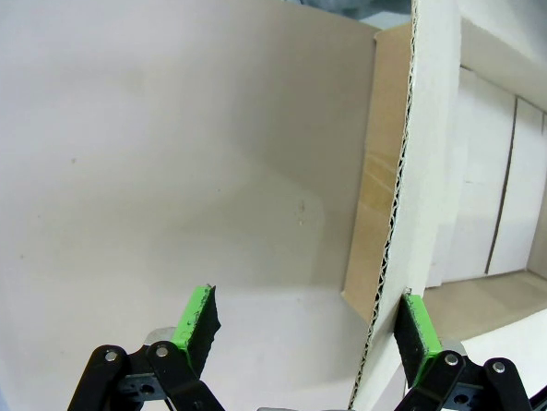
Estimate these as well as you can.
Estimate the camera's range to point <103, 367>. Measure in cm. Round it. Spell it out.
Nine centimetres
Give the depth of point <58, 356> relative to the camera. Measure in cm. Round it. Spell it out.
Twenty-five centimetres
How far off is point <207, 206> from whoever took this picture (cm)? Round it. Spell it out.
Twenty-six centimetres
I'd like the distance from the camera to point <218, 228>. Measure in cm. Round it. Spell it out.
Twenty-seven centimetres
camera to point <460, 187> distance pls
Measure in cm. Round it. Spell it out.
Thirty-two centimetres
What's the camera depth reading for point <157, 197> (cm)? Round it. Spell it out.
Twenty-five centimetres
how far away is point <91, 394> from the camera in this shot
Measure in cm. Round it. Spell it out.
Eight centimetres
